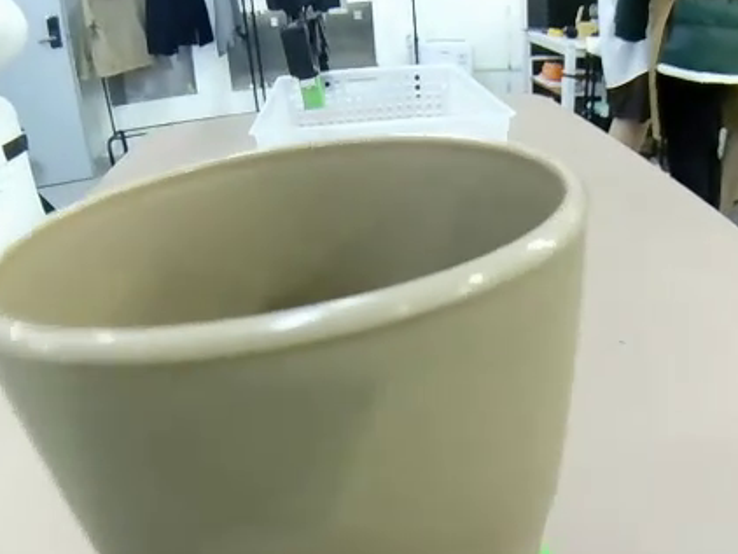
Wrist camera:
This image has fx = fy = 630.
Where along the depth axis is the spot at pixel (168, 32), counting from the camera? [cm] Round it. 364 centimeters
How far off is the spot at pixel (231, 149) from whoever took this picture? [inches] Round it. 29 inches
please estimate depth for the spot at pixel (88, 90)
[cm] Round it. 375 centimeters
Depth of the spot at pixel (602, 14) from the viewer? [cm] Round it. 196 centimeters
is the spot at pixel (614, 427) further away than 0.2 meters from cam Yes
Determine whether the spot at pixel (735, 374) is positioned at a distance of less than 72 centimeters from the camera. Yes
